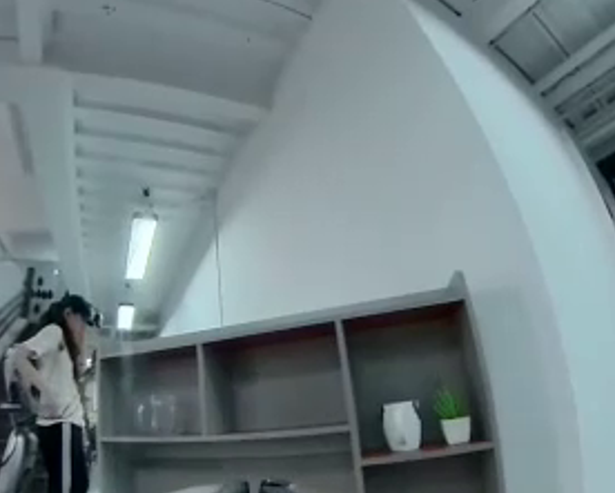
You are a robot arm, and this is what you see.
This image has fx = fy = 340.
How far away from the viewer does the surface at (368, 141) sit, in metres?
Looks like 1.149 m.
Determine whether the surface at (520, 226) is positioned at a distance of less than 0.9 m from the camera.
yes
